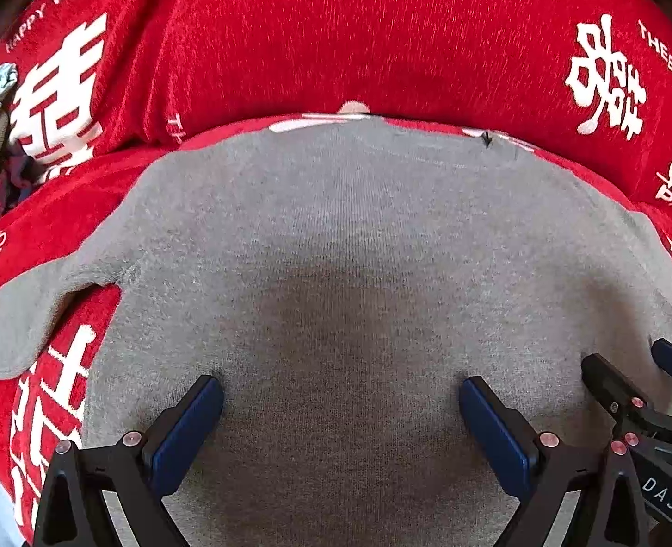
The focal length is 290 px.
Say the depth of the spot at pixel (150, 122). In mm, please. Roughly is fine. Number only.
Answer:
304
depth of the spot at pixel (355, 91)
In mm, please. Roughly is fine. Number only.
Answer:
275
Is the gap between the camera and the spot at pixel (571, 402) smaller than 200 mm? Yes or no?
Answer:
Yes.
Work out how far the spot at pixel (419, 224) is from the camera's viewpoint. In mm, please. Roughly is fine. Number only.
Answer:
160
In this picture, how far from the camera is the spot at pixel (391, 396)? In mm, please. Roughly is fine. Number only.
Answer:
101
From the camera, how far is the spot at pixel (244, 229)? In mm, please. Roughly is fine. Number only.
Answer:
157
How far would I have to move to get from the spot at pixel (391, 396) to the spot at pixel (244, 229) in a straight line? In mm, please. Roughly is fine. Number only.
Answer:
118
